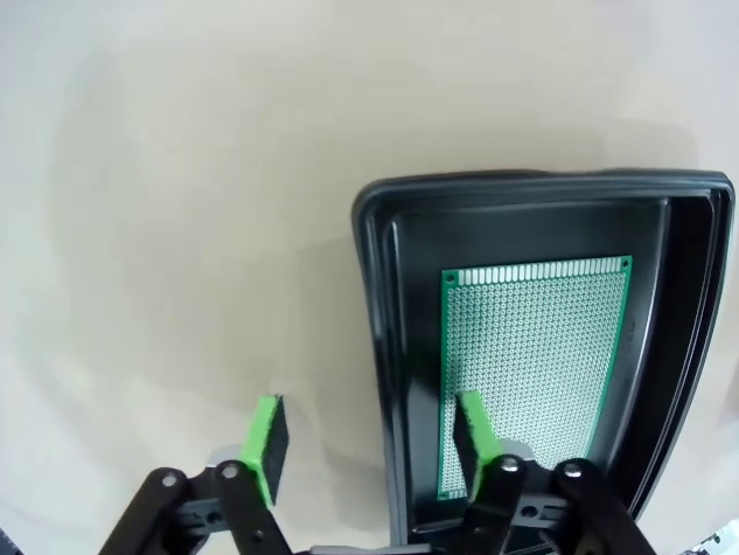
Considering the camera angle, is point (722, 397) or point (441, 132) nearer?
point (441, 132)

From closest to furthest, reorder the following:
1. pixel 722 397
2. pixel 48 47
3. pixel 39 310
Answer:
pixel 48 47
pixel 39 310
pixel 722 397

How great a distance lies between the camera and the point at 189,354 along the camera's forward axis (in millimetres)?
154

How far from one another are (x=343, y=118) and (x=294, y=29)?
0.034 metres

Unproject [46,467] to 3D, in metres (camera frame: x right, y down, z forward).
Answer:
(-0.193, 0.113, 0.178)

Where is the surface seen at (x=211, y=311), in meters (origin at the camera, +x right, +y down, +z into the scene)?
(-0.058, 0.012, 0.148)

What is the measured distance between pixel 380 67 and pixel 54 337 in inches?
6.78

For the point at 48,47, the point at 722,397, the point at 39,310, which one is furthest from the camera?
the point at 722,397

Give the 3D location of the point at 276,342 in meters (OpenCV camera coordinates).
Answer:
(-0.035, 0.024, 0.154)

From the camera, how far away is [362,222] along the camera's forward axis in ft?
0.362

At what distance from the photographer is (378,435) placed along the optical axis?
0.172 meters

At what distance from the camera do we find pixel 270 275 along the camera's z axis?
14.4cm

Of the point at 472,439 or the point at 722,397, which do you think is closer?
the point at 472,439

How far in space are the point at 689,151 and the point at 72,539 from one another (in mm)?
431

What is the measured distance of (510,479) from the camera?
0.092m

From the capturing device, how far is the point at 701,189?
0.114m

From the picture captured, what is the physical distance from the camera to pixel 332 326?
15.2cm

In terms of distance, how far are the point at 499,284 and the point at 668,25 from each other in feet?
0.431

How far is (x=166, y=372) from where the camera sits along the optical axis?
15.6 cm

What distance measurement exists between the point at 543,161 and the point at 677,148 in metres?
0.067

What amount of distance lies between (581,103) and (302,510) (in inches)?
8.62

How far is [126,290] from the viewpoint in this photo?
0.143 m

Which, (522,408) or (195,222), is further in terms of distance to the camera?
(522,408)
